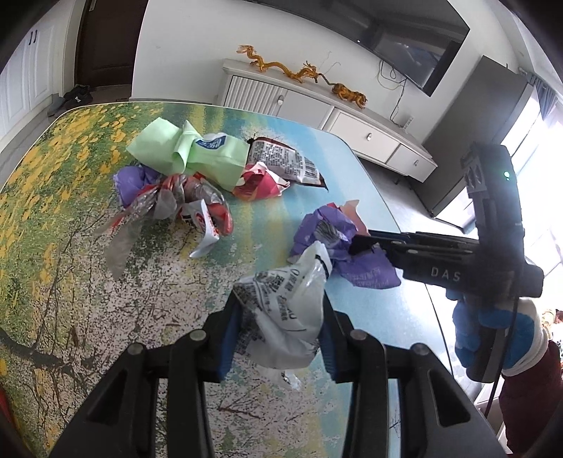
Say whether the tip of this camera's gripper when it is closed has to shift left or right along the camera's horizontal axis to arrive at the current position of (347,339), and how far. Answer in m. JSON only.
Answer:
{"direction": "right", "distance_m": 0.027}

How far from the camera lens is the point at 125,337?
0.105 m

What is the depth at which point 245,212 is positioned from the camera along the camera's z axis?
0.204 metres

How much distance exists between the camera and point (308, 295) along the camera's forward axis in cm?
10.0

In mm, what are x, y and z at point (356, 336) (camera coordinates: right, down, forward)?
(31, 39, 74)

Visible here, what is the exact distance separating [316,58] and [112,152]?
52.76 inches

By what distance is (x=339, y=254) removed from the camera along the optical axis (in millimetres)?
174

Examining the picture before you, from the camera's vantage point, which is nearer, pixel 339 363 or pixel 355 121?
pixel 339 363

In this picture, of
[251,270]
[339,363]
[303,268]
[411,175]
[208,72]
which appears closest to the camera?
[339,363]

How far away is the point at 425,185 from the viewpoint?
1647 millimetres

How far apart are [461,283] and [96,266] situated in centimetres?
25.3

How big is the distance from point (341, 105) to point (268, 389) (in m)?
1.302

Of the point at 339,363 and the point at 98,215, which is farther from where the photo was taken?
the point at 98,215

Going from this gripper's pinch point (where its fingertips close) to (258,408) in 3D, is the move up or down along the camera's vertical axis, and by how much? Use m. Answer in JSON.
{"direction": "down", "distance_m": 0.078}

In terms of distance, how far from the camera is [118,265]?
0.419 ft

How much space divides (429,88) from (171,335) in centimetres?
199.5

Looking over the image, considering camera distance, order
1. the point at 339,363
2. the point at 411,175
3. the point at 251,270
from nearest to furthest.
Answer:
the point at 339,363 → the point at 251,270 → the point at 411,175

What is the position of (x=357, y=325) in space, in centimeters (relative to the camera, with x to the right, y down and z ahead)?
(7.1, 7.9, 17.3)

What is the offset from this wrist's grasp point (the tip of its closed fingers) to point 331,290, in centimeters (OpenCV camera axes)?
(4.8, 1.3, 5.6)

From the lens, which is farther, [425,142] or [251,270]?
[425,142]

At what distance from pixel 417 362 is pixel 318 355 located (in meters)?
0.102

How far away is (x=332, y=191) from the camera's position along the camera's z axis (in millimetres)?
279

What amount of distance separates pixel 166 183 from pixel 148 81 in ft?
4.676

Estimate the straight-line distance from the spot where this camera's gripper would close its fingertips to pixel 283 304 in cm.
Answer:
3.3

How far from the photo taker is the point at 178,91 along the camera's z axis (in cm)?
103.6

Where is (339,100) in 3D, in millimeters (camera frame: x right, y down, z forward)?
(362, -809, 1056)

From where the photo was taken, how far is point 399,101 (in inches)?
50.07
